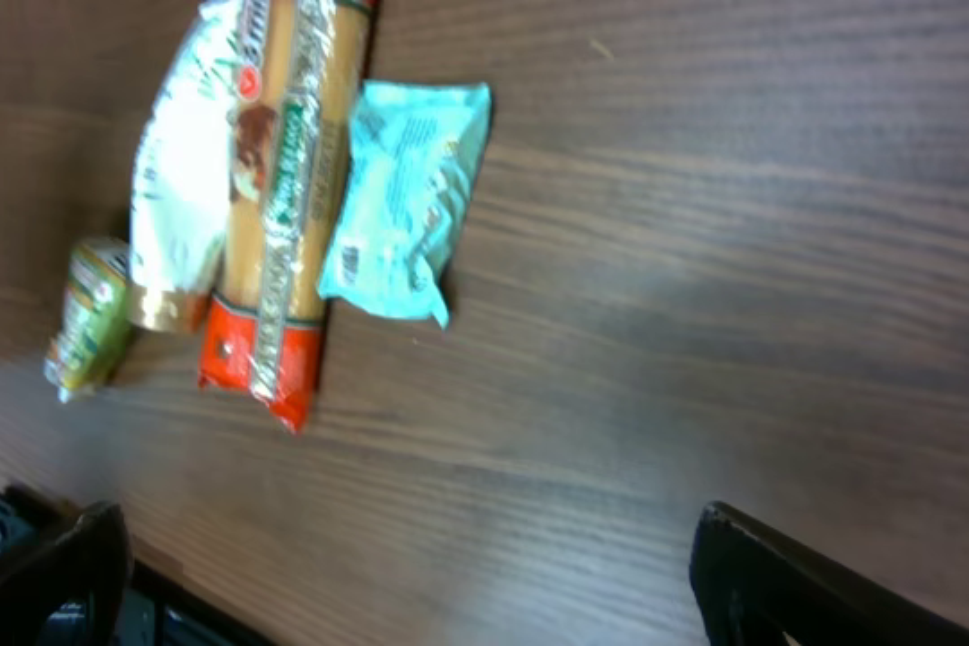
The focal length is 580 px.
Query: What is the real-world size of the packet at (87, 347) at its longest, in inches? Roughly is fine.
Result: 5in
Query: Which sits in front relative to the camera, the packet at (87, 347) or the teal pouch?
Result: the teal pouch
